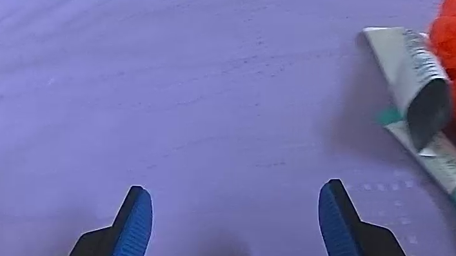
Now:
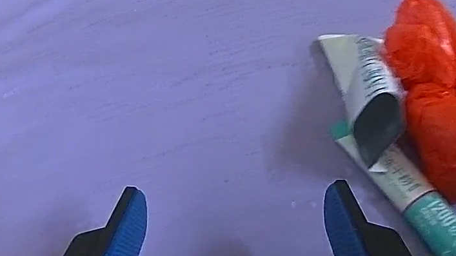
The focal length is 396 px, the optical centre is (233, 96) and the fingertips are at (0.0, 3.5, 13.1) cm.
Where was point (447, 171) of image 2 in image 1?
out of view
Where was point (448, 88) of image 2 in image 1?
out of view
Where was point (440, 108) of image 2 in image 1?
out of view
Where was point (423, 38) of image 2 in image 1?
out of view
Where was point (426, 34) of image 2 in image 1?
out of view
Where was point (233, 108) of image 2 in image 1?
[283, 95]
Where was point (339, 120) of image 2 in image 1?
[388, 108]
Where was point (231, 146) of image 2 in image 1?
[283, 131]
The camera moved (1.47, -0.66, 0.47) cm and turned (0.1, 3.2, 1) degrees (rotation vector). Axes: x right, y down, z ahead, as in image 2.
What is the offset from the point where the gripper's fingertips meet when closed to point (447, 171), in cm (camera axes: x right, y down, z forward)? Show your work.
Match in image 1: out of view, so can't triangulate
Estimated depth ≈ 14.0 cm
Right of the camera ≈ 8.6 cm
Down from the camera ≈ 3.0 cm
Offset = (right, down, depth) - fingertips = (8.6, 3.0, 14.0) - (0.0, 3.5, 13.1) = (8.6, -0.5, 0.9) cm
Would the fingertips close on that exact spot? no
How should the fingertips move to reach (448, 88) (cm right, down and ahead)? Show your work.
Match in image 1: out of view, so can't triangulate
Estimated depth ≈ 15.2 cm
Right of the camera ≈ 9.2 cm
Down from the camera ≈ -0.4 cm
Offset = (right, down, depth) - fingertips = (9.2, -0.4, 15.2) - (0.0, 3.5, 13.1) = (9.2, -3.9, 2.1) cm
Would the fingertips close on that exact spot? no
